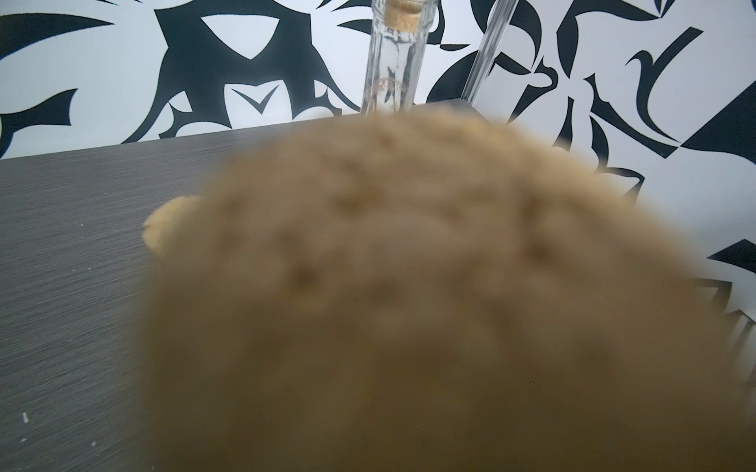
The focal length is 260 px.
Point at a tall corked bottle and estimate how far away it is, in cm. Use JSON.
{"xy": [403, 18], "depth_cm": 11.7}
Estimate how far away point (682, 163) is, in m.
0.481
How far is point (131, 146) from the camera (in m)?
0.446
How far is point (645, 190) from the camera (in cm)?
53.4
